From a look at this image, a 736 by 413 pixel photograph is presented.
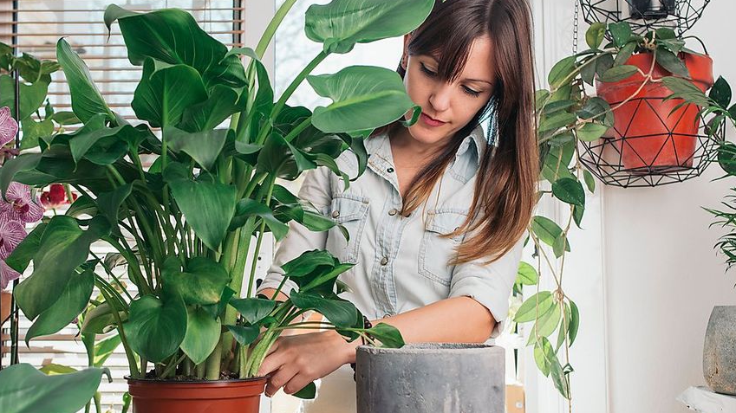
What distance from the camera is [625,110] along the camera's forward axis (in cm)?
159

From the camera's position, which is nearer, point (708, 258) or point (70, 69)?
point (70, 69)

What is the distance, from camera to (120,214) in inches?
25.8

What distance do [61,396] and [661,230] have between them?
5.08ft

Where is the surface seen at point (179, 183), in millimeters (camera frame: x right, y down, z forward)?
(-134, -16, 543)

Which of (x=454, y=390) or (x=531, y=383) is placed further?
(x=531, y=383)

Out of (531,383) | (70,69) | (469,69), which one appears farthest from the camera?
(531,383)

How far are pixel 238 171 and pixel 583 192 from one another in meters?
1.06

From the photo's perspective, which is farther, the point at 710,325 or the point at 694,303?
the point at 694,303

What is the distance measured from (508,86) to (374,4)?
0.67 metres

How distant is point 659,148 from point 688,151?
0.20ft

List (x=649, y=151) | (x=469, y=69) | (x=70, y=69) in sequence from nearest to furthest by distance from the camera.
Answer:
(x=70, y=69)
(x=469, y=69)
(x=649, y=151)

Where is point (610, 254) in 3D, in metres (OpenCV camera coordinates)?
(0.55, 0.11, 1.76)

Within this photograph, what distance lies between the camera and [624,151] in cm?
161

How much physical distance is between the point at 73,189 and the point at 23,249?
55.7 inches

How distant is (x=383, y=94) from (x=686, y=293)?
128 cm

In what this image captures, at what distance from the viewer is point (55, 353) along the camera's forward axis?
199cm

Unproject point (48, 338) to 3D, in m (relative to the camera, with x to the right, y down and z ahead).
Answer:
(-0.85, 0.35, 2.00)

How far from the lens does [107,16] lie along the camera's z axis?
569 millimetres

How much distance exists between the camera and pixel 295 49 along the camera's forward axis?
2094 millimetres

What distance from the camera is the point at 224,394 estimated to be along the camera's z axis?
24.3 inches

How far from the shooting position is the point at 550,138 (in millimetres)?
1622

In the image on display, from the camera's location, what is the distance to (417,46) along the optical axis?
3.94 ft
